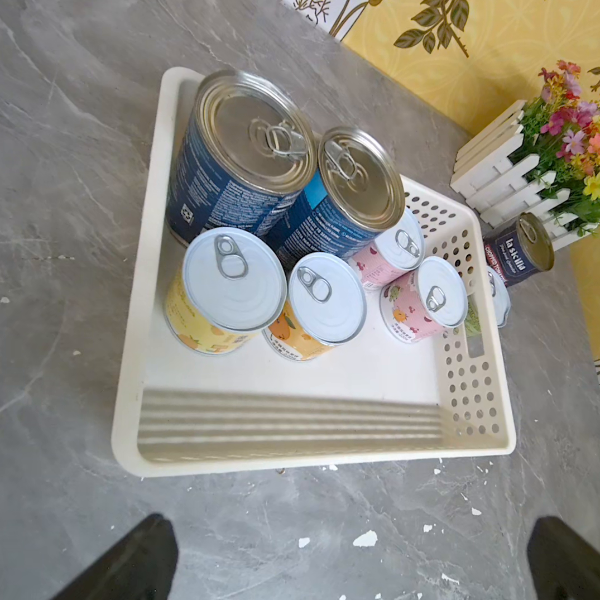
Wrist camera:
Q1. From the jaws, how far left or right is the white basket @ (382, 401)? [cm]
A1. 3.9 cm right

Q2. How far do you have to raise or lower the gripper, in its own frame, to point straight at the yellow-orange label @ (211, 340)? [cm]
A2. 4.5 cm down

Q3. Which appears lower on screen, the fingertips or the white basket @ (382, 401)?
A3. the fingertips

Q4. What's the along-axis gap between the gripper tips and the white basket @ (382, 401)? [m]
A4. 0.253 m

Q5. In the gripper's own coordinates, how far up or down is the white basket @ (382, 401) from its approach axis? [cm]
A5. 15.5 cm down

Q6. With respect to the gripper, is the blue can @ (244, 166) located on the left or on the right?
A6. left

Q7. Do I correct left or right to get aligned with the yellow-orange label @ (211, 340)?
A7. left

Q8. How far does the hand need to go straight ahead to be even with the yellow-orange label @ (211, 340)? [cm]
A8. 17.7 cm

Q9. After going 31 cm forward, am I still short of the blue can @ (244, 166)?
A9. no

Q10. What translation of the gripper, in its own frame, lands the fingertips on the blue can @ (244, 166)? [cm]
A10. 6.4 cm left, 6.5 cm up, 19.4 cm forward

